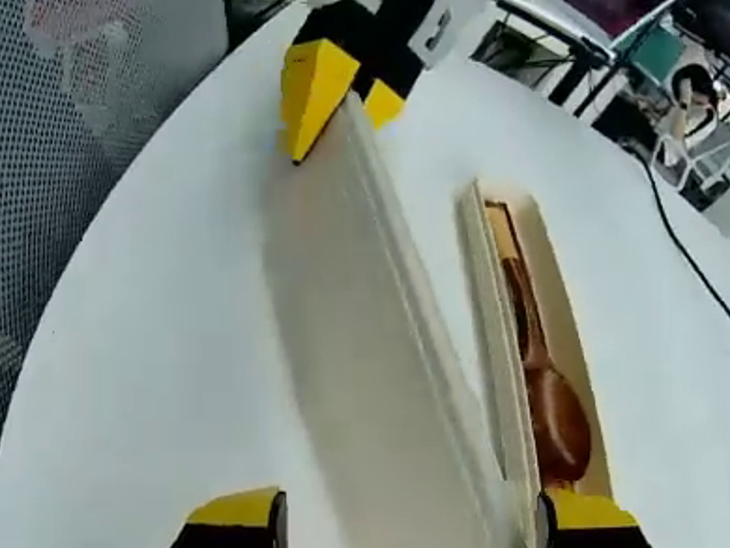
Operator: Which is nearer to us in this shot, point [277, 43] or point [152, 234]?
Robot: point [152, 234]
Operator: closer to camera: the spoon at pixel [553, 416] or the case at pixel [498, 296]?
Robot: spoon
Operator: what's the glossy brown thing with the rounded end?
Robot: a spoon
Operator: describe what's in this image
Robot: A gripper with yellow-tipped fingers is over a white table, with a long pale lid-like piece by a narrow open case holding a brown spoon, and another yellow-and-black gripper at the top.
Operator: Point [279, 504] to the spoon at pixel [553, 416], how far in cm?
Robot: 12.2
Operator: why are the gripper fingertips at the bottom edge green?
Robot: they're yellow, not green
